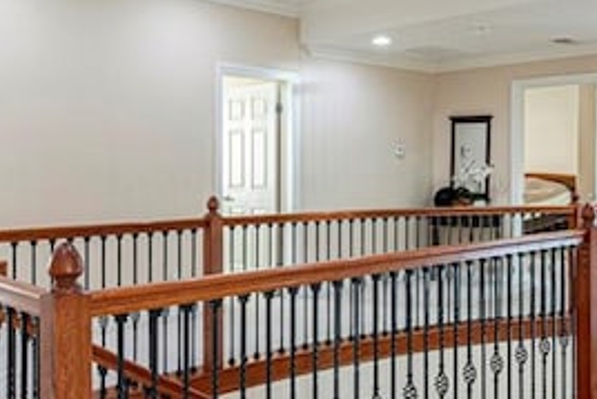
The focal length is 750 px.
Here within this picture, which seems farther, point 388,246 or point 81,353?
point 388,246

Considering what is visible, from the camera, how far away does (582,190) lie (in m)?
9.31

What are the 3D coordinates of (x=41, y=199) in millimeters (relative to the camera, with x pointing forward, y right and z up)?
(5283, -1824, -3)

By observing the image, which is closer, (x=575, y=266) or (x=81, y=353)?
(x=81, y=353)

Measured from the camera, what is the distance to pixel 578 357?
3.92 meters

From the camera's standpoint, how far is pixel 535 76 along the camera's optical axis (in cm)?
786

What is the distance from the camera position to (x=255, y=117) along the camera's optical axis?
24.2 feet

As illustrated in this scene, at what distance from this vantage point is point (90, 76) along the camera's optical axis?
5.53 metres

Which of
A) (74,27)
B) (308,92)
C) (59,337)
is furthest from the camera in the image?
(308,92)

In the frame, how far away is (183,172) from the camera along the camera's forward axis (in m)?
6.11

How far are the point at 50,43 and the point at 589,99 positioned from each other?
6485 mm

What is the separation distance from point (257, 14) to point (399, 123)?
227 cm

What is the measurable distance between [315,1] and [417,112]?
218 cm

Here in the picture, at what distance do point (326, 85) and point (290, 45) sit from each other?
59 cm

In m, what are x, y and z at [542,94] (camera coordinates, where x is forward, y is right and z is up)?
(10.29, 3.28, 1.41)

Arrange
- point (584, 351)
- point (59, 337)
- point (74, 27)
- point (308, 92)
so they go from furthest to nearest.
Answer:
point (308, 92) → point (74, 27) → point (584, 351) → point (59, 337)

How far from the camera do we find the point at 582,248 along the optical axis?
3914 mm

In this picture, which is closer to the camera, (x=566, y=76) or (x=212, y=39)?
(x=212, y=39)

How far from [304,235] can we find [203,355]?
2.16 meters

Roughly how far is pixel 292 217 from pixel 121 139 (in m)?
1.50

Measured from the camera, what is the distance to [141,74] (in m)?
5.84

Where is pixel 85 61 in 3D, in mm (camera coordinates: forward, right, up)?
(5504, -1561, 1007)

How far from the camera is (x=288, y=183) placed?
7124mm
